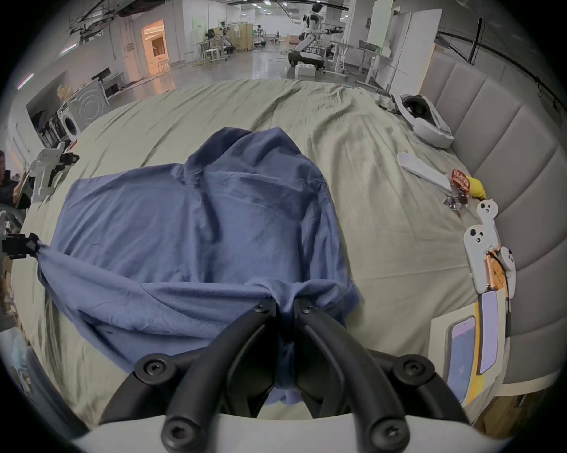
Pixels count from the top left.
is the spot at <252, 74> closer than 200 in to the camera yep
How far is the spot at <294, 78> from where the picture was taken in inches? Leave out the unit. 84.6
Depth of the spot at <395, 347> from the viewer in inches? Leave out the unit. 5.6
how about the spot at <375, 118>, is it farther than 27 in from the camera nope
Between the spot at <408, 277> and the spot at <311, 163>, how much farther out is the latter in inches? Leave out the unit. 2.0
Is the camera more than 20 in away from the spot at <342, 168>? nope
